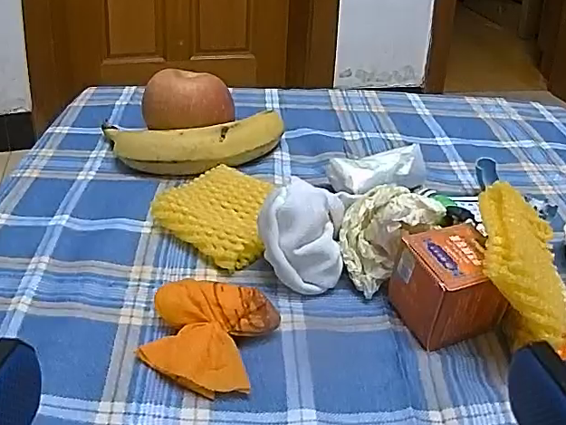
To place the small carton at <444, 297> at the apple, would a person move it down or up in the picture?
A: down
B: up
B
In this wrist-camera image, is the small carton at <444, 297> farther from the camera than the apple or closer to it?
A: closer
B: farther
A
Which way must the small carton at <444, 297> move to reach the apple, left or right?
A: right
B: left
B
